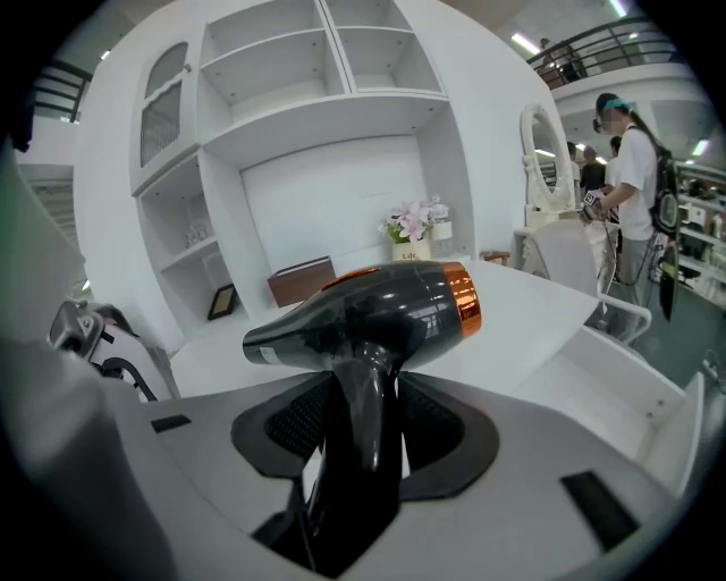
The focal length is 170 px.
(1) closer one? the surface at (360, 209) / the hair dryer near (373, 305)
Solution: hair dryer near (373, 305)
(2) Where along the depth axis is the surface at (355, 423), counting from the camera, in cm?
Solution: 8.2
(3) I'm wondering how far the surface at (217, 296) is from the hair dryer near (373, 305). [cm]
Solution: 76.4
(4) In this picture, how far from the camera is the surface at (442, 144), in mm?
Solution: 437
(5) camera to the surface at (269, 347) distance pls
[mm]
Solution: 146
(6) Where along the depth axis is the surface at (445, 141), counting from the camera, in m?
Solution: 0.421
